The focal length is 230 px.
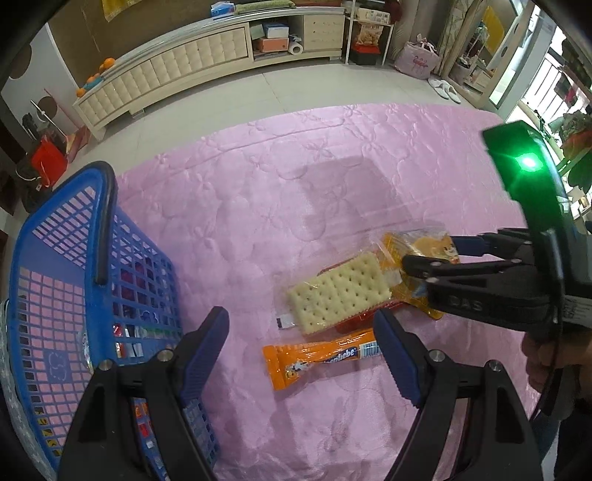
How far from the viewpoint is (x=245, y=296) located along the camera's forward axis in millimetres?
191

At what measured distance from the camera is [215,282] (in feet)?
0.640

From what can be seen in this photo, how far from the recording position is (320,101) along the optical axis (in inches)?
35.59

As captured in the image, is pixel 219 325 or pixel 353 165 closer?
pixel 219 325

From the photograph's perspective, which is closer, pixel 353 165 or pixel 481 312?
pixel 481 312

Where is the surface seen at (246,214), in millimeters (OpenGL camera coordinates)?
(-52, 34, -219)

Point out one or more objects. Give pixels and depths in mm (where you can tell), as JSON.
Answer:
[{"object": "long cream cabinet", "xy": [185, 70], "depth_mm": 831}, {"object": "blue mesh basket", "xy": [55, 259]}, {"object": "red packet", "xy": [359, 318], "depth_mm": 175}, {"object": "orange wrapped bar", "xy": [318, 357], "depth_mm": 151}, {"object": "pink quilt", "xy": [259, 192], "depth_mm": 227}, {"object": "bun packet", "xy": [433, 244], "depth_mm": 178}]

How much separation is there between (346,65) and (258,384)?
1579mm

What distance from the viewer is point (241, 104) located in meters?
0.903

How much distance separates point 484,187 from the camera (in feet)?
0.779

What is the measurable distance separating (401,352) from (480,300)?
0.173 feet

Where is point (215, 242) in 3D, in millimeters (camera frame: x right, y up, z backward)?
(-81, 6, -209)

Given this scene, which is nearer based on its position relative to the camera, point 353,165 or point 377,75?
point 353,165

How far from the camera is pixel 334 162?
241mm

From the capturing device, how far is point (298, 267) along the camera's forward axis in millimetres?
201

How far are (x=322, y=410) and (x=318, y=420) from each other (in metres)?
0.010

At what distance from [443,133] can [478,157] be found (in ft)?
0.233

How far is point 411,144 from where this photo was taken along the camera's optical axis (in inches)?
10.04
